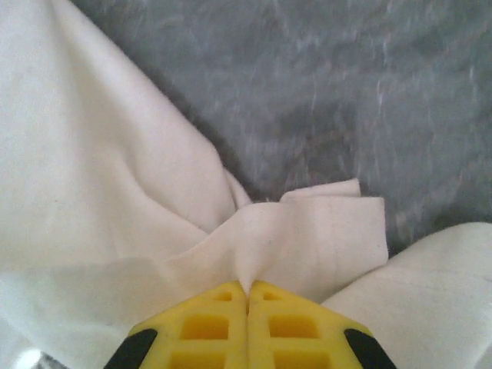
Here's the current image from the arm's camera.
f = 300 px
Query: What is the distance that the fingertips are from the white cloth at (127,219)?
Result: Approximately 55 mm.
